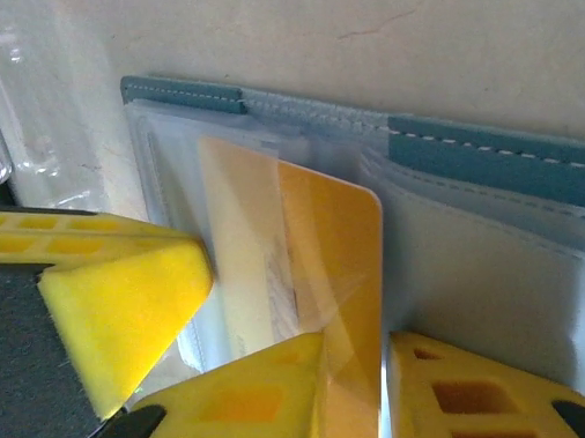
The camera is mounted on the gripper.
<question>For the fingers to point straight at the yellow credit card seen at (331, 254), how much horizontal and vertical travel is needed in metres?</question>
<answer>0.005 left, then 0.022 up</answer>
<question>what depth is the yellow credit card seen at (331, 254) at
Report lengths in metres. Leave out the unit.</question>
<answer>0.087</answer>
